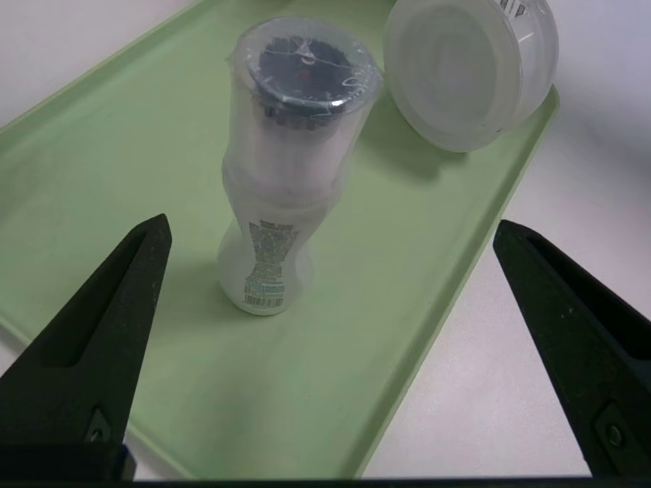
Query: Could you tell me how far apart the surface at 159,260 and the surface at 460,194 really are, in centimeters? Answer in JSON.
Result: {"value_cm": 23.7}
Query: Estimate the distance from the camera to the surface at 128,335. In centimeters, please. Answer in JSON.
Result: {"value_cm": 8.9}
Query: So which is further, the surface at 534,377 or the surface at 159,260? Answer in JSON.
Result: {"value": "surface at 534,377"}
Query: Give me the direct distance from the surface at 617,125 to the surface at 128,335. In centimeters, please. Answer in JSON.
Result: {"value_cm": 41.4}
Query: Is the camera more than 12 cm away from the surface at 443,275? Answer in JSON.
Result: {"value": true}
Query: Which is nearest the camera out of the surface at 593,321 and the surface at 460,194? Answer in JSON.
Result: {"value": "surface at 593,321"}
